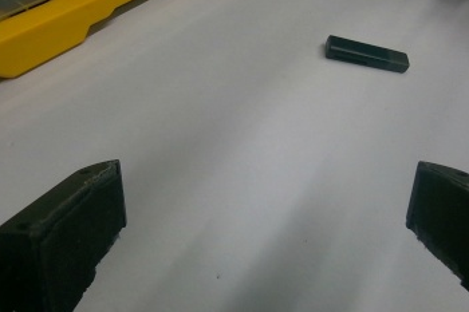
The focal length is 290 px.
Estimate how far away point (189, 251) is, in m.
0.13
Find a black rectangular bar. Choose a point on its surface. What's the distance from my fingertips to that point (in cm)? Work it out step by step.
Where the fingertips would meet: pixel (266, 168), depth ≈ 11.2 cm
Black rectangular bar: pixel (345, 50), depth ≈ 20.7 cm
Forward = object depth - fingertip depth = 20.7 - 11.2 = 9.5 cm
Right of the fingertips ≈ 6.6 cm
Down from the fingertips ≈ -7.9 cm
Total distance = √(forward² + right² + down²) = √(9.5² + 6.6² + (-7.9)²) = 14.0 cm
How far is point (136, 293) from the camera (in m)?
0.12
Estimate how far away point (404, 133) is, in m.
0.18
